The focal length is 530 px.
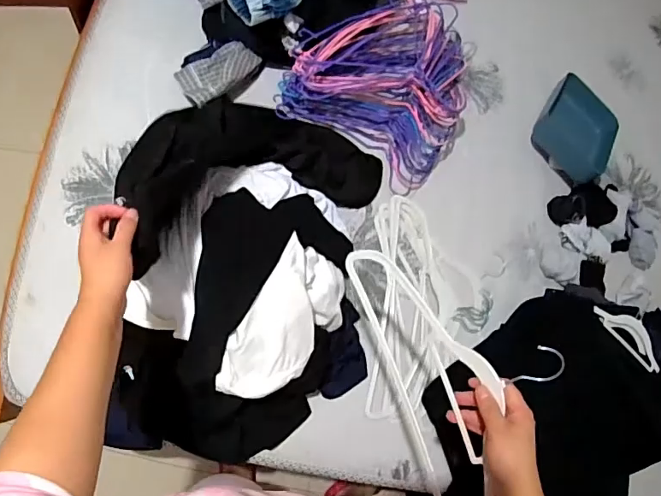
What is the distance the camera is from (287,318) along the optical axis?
768mm

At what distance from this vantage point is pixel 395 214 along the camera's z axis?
3.301 ft

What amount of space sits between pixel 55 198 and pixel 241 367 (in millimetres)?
486

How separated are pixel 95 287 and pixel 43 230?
48.1 cm

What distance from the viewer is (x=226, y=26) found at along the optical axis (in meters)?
0.984

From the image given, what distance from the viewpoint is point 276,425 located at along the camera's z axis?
848mm

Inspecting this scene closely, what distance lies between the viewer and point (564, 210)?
1069 mm

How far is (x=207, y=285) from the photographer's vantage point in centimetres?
77.4

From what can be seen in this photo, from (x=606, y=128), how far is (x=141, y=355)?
1.127 m

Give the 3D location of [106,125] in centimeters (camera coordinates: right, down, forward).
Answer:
(-42.0, -25.0, 93.4)

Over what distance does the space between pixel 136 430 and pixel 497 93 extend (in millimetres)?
1058

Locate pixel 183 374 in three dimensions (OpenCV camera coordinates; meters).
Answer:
(-0.226, 0.196, 0.776)

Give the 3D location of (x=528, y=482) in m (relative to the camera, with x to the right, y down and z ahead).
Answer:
(0.210, 0.219, 0.463)

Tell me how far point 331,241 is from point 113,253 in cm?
43.5

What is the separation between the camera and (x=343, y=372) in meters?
0.912

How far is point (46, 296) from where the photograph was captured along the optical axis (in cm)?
83.8

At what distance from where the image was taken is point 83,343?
1.467 feet
